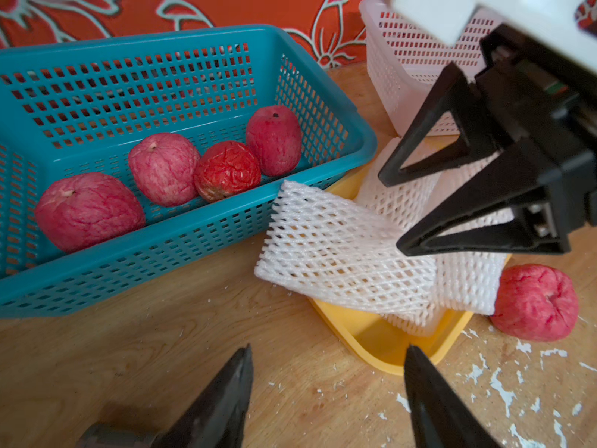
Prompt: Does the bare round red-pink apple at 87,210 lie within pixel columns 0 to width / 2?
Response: yes

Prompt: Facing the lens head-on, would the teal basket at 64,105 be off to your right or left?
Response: right

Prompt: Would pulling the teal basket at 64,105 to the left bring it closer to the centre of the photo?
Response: no

